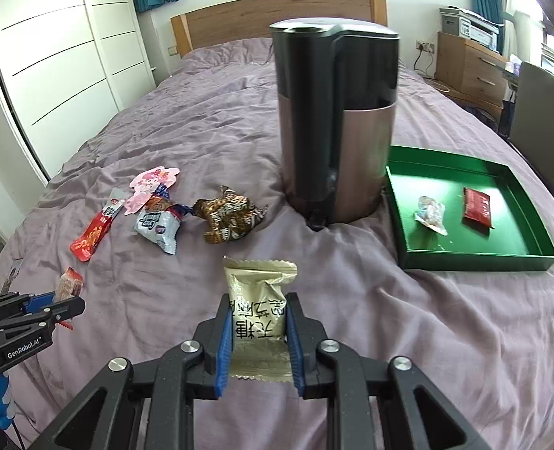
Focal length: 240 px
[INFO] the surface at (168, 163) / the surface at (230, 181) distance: 151 mm
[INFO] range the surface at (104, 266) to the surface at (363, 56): 392 mm
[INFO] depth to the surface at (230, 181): 348 mm
